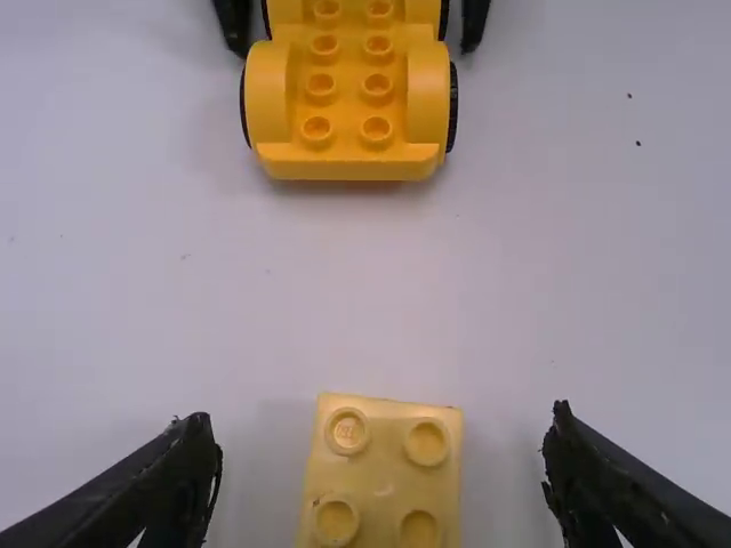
[INFO] alignment offset from the tool axis to the pale yellow brick: Right: 0.1 centimetres / down: 0.4 centimetres.
[INFO] the pale yellow brick depth from viewpoint: 8.9 centimetres.
